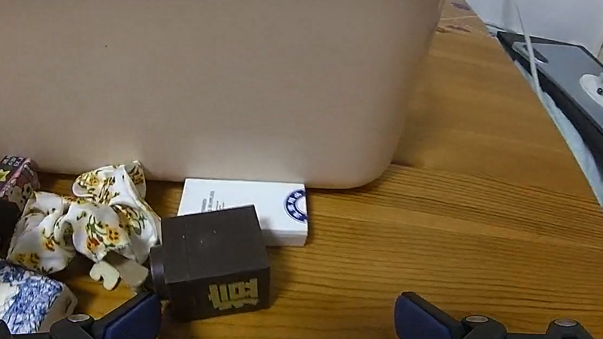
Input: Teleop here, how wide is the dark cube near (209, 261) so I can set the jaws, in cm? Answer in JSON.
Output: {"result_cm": 4.4}
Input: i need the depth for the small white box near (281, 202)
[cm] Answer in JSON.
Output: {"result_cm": 19.1}
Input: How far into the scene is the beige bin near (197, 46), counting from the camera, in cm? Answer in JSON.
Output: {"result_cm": 14.2}
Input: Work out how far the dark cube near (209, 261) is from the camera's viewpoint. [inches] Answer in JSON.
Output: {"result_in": 5.7}
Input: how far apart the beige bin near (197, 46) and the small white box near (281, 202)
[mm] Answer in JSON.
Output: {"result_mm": 83}
